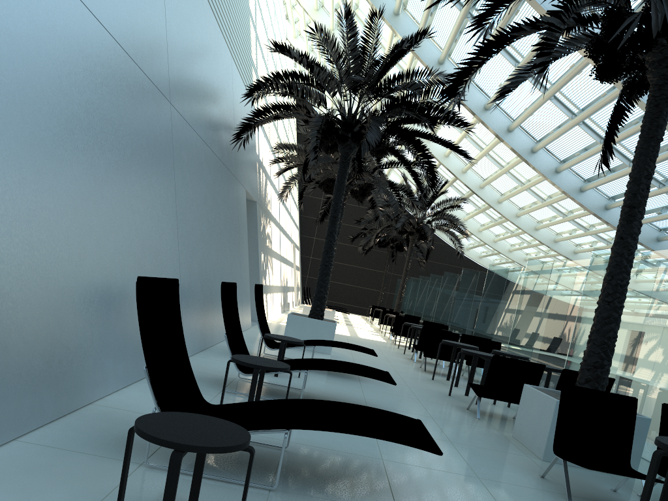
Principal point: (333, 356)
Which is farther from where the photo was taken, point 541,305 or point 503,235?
point 503,235

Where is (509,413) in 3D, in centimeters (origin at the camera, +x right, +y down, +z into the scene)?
(263, 85, 853)

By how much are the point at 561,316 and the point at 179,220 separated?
6880 millimetres

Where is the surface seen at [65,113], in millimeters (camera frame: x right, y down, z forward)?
(-2049, -1851, 4341)

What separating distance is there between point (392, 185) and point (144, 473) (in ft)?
48.6

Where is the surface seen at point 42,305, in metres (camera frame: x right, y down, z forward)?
(-2.01, -0.35, 3.93)

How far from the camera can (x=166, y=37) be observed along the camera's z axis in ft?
23.4

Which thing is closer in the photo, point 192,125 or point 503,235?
point 192,125

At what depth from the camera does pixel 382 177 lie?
15774mm

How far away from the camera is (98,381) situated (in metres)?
4.83

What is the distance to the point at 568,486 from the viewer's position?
4656mm

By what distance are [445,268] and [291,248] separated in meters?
12.3

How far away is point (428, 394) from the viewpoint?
28.7ft

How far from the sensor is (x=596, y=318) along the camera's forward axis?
6.24 meters

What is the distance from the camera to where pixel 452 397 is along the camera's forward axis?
896 cm

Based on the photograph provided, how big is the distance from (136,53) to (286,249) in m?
19.3

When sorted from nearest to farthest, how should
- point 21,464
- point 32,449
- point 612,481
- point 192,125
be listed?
point 21,464, point 32,449, point 612,481, point 192,125

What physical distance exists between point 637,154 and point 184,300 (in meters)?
5.68

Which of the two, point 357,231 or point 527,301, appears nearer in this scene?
point 527,301

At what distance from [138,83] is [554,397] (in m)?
5.63

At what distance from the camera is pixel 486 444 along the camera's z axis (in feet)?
20.0

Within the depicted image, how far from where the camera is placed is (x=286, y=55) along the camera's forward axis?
32.8 feet

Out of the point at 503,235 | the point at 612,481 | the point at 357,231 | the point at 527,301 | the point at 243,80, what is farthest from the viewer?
the point at 357,231
